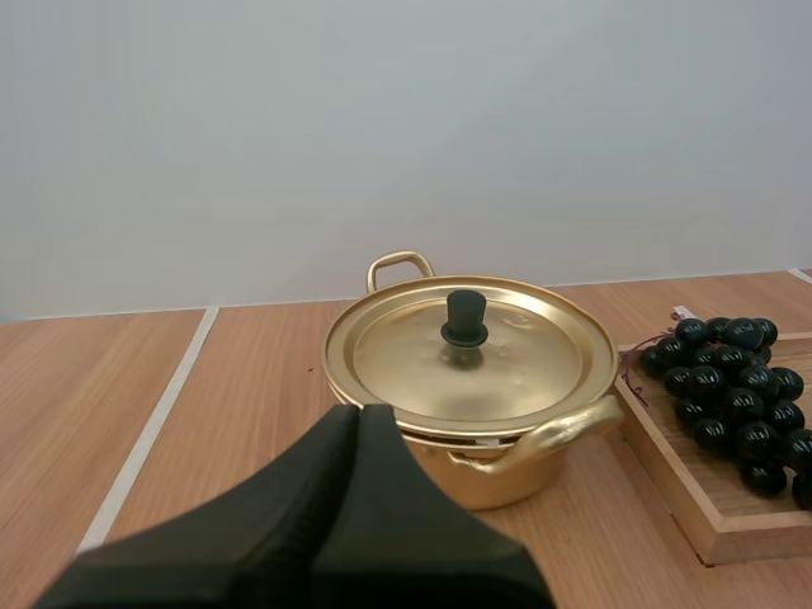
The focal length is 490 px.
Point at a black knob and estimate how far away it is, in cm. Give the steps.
Location: (464, 317)
Opposite edges: (464, 289), (464, 347)
Apparent size = 347 - 289 = 58 px
Physical size ~ 3.3 cm
Distance = focal length * physical size / apparent size = 490 * 3.3 / 58 = 27.9 cm
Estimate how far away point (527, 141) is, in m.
0.44
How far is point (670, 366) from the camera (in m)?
0.33
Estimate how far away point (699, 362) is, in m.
0.32
